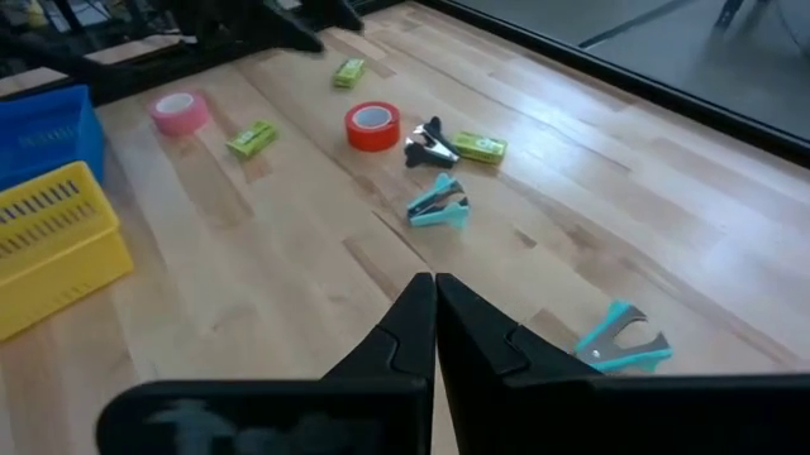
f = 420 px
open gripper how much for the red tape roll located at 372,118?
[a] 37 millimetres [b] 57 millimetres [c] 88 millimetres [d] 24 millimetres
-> [b] 57 millimetres
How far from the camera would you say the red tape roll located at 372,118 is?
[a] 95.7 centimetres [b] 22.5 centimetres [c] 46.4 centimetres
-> [c] 46.4 centimetres
